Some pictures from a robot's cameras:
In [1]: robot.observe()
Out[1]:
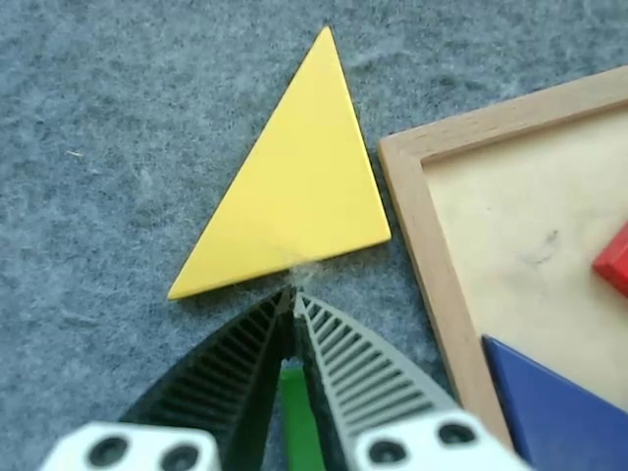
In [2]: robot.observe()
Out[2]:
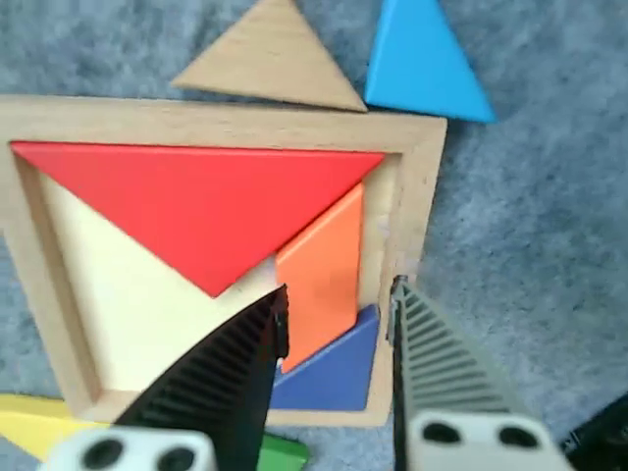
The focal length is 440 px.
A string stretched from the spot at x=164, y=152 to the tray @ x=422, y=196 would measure 6.9 cm.
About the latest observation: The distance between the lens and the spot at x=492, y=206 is 13.2 cm.
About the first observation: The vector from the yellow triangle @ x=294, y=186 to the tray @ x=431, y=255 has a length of 4.4 cm.
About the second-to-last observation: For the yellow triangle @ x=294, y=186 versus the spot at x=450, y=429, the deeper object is the yellow triangle @ x=294, y=186.
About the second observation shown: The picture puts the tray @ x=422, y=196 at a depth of 12.1 cm.
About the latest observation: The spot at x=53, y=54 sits 10.9 cm from the camera.
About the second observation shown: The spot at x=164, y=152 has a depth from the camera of 11.2 cm.
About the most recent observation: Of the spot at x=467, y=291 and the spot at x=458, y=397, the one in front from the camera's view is the spot at x=458, y=397.
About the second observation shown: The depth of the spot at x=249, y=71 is 10.3 cm.
